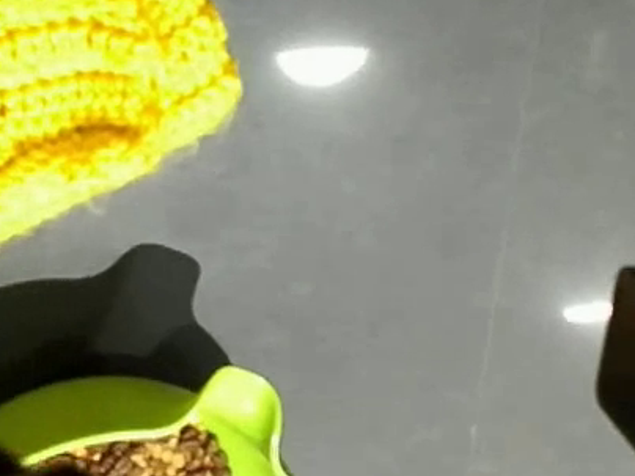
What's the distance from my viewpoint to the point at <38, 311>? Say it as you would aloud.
Four hundred eighty-eight millimetres
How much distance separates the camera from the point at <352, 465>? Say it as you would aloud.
Five hundred eighty-eight millimetres
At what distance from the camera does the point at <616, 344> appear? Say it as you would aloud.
One hundred seventy-one millimetres
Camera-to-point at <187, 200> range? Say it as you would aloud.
Four hundred ninety-one millimetres
